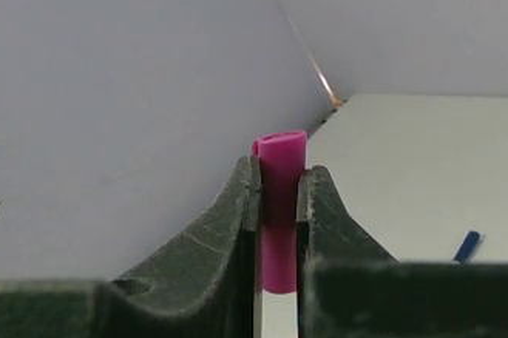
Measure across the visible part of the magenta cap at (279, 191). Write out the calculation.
Physical size ≈ 3.7 cm
Endpoints: (279, 133), (279, 294)
Apparent size = 294 - 133 = 161 px
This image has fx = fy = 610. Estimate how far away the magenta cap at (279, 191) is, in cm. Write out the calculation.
Depth = focal length × physical size / apparent size = 610 × 3.7 / 161 = 14.0 cm
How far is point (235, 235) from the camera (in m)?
0.095
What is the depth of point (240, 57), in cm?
93.7
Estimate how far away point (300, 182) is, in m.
0.131
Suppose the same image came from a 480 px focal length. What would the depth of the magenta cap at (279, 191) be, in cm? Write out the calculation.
Depth = focal length × physical size / apparent size = 480 × 3.7 / 161 = 11.0 cm
